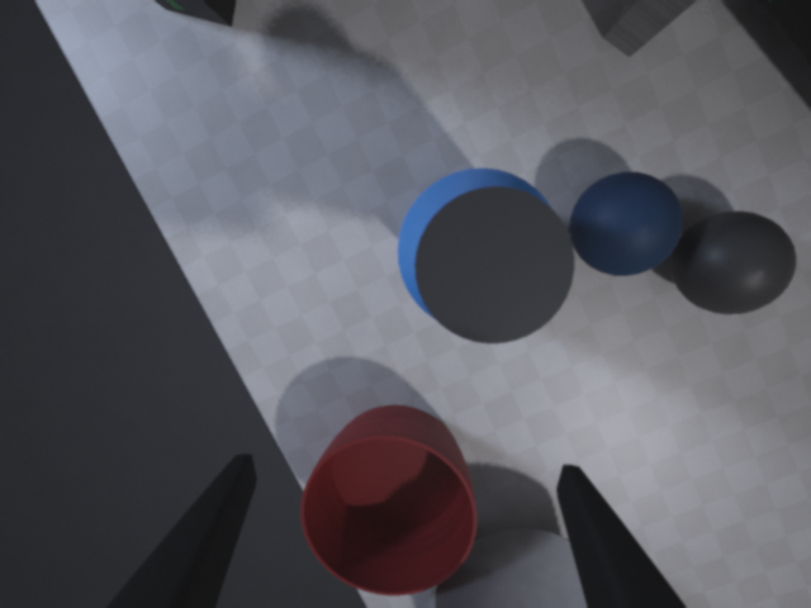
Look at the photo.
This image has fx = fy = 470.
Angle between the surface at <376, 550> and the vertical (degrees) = 6
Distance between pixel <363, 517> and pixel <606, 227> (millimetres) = 175
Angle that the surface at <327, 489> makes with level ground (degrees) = 82
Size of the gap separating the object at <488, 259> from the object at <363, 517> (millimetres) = 57
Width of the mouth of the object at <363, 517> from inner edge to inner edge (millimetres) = 69
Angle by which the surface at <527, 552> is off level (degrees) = 90
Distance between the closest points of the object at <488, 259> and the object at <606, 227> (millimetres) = 19
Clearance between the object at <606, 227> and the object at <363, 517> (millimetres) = 93
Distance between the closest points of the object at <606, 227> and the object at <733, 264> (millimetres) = 4
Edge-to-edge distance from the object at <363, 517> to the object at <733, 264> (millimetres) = 111
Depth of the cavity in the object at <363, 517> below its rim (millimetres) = 37
